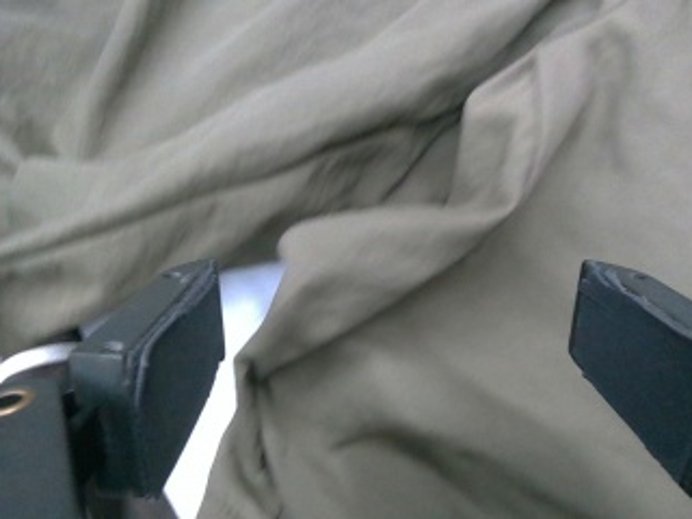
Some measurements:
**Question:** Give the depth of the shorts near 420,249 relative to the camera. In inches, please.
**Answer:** Estimated at 5.3 in.

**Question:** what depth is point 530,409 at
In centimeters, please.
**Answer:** I'd estimate 14.0 cm.

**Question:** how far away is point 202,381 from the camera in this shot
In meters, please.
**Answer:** Its depth is about 0.085 m.

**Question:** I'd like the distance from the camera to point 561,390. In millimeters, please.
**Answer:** Roughly 142 mm from the viewpoint.

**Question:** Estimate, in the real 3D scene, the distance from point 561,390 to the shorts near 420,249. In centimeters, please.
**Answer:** Around 6.2 cm, point to point.

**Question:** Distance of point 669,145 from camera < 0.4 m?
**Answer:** Yes.

